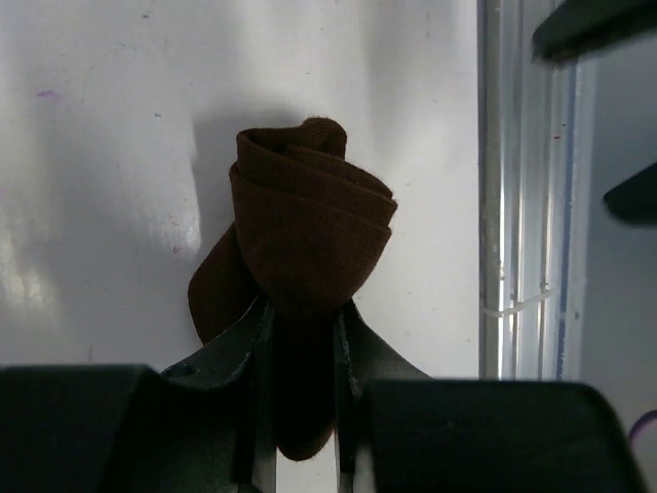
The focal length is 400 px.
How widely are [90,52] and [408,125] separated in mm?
125

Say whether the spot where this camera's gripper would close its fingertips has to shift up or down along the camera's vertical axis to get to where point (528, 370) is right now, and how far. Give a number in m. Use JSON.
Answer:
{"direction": "down", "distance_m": 0.061}

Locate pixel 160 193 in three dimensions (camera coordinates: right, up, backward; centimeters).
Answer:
(-5.5, 1.8, -13.2)

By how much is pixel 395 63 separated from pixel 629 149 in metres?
0.218

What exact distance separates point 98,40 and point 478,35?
0.169m

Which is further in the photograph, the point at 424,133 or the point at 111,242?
the point at 424,133

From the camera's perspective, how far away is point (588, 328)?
29.0 cm

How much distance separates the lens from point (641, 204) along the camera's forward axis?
0.116 m

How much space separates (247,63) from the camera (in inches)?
5.52

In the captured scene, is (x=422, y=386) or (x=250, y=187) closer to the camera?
(x=422, y=386)

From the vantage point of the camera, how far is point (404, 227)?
0.190 m

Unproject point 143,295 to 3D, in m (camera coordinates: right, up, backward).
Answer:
(-0.061, -0.015, -0.133)

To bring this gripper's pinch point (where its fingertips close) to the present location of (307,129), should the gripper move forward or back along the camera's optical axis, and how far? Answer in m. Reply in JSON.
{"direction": "back", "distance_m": 0.023}

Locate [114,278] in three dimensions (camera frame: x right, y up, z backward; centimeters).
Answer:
(-6.8, -1.0, -12.8)

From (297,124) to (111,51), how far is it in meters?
0.064

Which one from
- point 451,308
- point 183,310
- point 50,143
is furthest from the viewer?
point 451,308

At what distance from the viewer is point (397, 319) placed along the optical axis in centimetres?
19.6

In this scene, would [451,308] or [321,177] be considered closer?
[321,177]

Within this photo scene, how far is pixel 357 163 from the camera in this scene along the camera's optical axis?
170mm

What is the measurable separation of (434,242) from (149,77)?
143mm

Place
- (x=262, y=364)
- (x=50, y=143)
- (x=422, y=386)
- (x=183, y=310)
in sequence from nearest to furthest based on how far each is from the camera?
(x=422, y=386)
(x=262, y=364)
(x=50, y=143)
(x=183, y=310)

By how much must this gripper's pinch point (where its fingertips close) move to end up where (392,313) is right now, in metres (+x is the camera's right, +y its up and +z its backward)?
(0.038, -0.013, -0.045)

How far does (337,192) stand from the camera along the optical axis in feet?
0.390

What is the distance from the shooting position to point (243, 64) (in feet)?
0.458

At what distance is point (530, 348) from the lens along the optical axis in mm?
257

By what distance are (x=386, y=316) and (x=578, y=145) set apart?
171 mm

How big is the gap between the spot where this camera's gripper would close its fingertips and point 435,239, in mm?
83
